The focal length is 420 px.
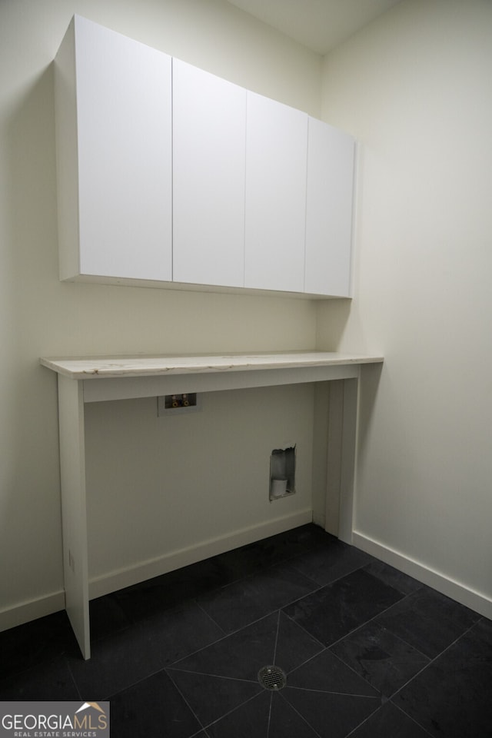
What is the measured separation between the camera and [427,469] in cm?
196

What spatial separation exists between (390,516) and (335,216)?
1.54 meters

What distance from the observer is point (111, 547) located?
181 centimetres

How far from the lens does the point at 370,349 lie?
7.20 ft

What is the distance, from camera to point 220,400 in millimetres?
2090

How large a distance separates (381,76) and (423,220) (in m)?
0.78

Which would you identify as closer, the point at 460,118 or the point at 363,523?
the point at 460,118

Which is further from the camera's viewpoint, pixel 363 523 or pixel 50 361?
pixel 363 523

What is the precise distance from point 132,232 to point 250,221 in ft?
1.80

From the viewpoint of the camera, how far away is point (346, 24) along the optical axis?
2.09m

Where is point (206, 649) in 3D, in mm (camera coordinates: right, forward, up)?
(-142, 1509, -1011)

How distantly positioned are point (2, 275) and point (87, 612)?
122 centimetres

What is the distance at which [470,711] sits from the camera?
129 cm

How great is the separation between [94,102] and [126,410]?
44.9 inches

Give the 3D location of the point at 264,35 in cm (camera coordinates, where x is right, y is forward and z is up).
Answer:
(9, 209, 166)

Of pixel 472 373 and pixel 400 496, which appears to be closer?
pixel 472 373

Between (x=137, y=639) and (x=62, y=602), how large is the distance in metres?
0.39

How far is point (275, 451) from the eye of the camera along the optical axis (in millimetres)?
2410

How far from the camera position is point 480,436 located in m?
1.75

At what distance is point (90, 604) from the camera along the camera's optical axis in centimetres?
175

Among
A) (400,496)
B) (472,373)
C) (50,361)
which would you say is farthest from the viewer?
(400,496)

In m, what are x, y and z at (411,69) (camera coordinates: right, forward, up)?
(0.76, 1.91, 1.37)

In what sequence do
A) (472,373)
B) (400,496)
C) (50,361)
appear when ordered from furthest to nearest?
(400,496) → (472,373) → (50,361)
